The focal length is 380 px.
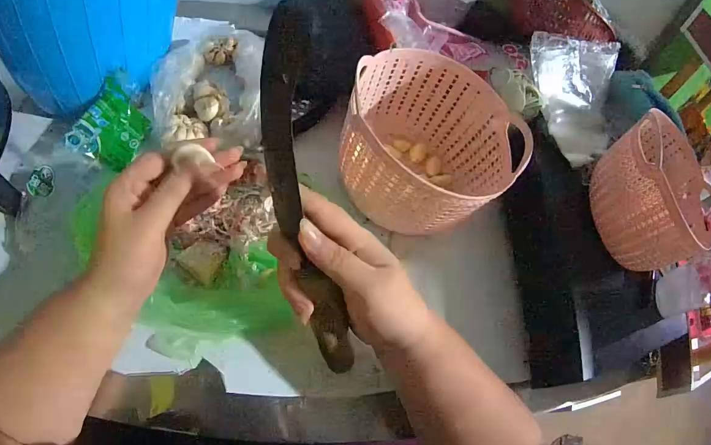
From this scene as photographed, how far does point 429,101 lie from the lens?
0.440 meters

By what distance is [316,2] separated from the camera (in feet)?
1.537

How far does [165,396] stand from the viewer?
0.275 meters

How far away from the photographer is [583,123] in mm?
434

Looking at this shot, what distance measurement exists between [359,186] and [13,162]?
1.331 feet

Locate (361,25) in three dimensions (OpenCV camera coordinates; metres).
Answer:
(0.016, -0.260, 0.453)

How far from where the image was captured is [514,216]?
44.9 cm

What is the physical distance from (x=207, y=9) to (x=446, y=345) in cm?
58.8

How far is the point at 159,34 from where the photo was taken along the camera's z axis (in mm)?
340

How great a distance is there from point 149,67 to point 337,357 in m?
0.357

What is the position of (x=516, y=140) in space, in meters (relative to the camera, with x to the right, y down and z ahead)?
(0.175, -0.083, 0.370)

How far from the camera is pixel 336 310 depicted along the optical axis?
274 mm

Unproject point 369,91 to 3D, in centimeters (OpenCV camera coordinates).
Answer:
(1.8, -14.5, 40.4)

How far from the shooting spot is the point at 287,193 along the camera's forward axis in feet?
0.754

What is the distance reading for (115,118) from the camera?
329 millimetres
